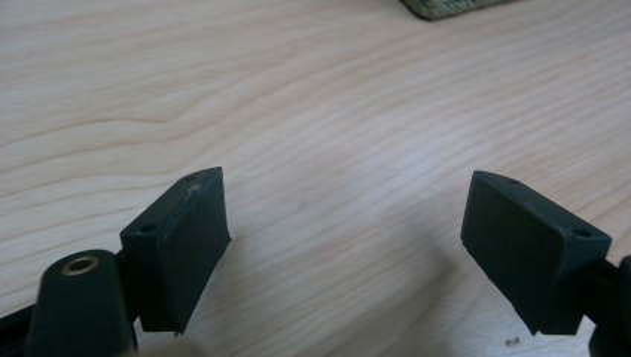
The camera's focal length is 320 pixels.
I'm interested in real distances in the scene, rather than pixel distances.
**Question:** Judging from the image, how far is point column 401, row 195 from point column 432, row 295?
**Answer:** 34 millimeters

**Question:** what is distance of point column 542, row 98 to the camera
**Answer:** 141 millimeters

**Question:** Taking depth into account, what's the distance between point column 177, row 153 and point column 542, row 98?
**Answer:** 156 millimeters

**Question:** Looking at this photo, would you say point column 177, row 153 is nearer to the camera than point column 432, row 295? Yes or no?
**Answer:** No

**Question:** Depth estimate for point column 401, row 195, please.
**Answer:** 115 millimeters

